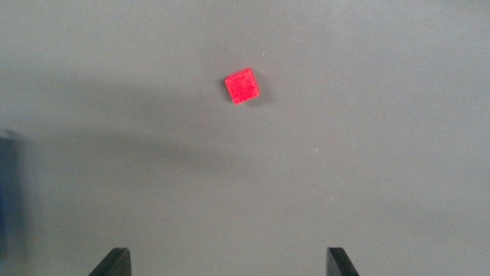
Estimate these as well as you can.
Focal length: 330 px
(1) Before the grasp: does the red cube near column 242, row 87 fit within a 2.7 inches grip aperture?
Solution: yes
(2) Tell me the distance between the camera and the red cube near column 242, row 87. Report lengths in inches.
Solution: The depth is 17.8 inches.
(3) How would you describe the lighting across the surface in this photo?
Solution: The lighting is soft and rather dim, with faint, blurry shadows across the surface.
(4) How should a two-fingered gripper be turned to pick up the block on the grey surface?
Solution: Rotate the gripper so its fingers line up with two opposite sides of the block, then close gently.
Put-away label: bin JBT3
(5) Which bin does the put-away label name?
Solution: Bin JBT3
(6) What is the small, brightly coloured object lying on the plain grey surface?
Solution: It is a small red cube, like a toy block.
